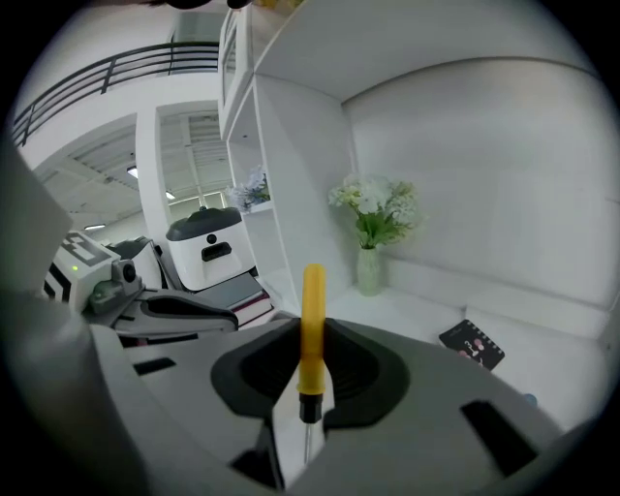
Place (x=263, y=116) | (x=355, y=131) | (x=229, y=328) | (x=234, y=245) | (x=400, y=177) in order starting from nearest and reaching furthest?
(x=229, y=328), (x=263, y=116), (x=400, y=177), (x=355, y=131), (x=234, y=245)

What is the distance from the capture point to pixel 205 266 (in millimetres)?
702

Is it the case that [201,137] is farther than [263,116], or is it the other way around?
[201,137]

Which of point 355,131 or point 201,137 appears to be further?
point 201,137

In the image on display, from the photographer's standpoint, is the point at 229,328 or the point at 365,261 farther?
the point at 365,261

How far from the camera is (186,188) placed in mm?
2894

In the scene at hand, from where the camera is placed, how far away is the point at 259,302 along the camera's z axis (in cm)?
33.2

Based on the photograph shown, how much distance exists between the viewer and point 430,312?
24.9 cm

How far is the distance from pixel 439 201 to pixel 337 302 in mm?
324

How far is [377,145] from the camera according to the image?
0.294 meters

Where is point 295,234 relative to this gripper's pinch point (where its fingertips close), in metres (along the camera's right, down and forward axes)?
(-0.024, -0.077, 0.161)

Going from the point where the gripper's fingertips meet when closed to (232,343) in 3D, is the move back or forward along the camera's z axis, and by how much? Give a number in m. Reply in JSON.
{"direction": "back", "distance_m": 0.049}

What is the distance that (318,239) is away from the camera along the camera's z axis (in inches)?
11.95

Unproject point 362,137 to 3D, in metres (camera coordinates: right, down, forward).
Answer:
(0.127, -0.283, 0.310)

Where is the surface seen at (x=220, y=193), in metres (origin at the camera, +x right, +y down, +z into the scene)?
(-2.591, -1.532, 3.565)

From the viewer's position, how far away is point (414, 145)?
0.234 metres

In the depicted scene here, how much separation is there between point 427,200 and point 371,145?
0.187m

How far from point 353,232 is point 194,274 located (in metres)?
0.836

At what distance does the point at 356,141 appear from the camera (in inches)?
12.88

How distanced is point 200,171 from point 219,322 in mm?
4243

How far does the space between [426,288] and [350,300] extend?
187 mm

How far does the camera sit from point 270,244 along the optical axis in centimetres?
52.0

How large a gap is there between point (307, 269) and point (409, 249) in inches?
12.12

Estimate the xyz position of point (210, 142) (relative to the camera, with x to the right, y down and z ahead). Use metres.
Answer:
(-1.913, -1.968, 2.059)

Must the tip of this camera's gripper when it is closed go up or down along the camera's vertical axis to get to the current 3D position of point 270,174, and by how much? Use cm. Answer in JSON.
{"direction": "up", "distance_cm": 17.2}

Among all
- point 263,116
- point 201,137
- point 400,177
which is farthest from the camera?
point 201,137

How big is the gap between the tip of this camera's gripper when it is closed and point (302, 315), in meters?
0.004
